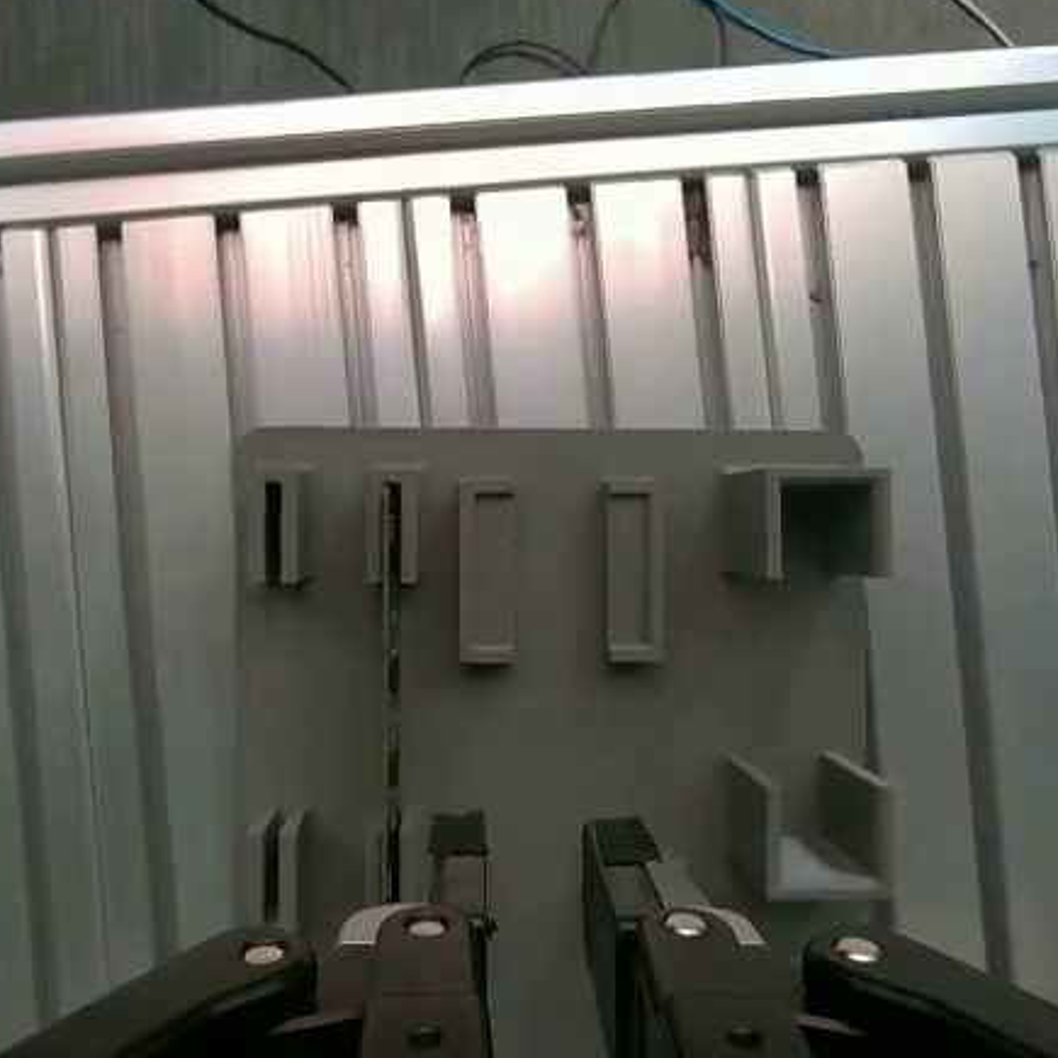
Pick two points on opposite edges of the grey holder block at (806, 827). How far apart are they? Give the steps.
Physical size ≈ 4.8 cm
Edges: (729, 830), (889, 825)
Apparent size = √((889 − 729)² + (830 − 825)²) = 160 px
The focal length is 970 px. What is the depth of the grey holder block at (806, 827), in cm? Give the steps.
Depth = focal length × physical size ÷ apparent size = 970 × 4.8 ÷ 160 = 29.1 cm
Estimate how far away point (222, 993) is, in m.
0.095
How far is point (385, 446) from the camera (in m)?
0.314
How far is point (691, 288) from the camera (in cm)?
32.8
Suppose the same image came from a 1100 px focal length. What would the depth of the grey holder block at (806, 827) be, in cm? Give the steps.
Depth = focal length × physical size ÷ apparent size = 1100 × 4.8 ÷ 160 = 33.0 cm
